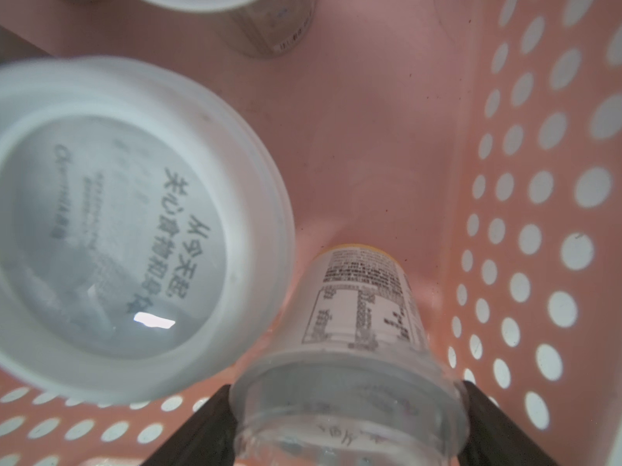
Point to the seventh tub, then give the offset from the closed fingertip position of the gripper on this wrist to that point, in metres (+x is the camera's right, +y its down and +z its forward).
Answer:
(364, 307), offset (0.007, -0.031, -0.007)

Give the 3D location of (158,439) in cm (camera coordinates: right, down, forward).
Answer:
(-6.9, 8.8, 11.9)

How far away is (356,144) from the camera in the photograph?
12.7 cm

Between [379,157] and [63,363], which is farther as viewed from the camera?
[379,157]

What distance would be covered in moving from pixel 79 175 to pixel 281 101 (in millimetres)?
89

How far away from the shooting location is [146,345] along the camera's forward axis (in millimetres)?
66

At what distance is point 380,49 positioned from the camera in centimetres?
11.9

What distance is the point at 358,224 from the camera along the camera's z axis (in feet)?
0.437

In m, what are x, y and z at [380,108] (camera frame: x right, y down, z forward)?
(0.034, -0.055, 0.124)

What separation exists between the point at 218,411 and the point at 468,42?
0.168 m

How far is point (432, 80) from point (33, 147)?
0.456ft

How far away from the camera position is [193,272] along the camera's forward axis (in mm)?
62

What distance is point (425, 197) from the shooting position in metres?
0.129

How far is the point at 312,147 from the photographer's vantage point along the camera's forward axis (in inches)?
5.06

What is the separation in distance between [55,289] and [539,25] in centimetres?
15.0

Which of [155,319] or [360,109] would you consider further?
[360,109]

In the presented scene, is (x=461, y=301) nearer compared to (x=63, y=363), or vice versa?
(x=63, y=363)

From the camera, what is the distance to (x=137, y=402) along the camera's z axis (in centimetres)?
6.5
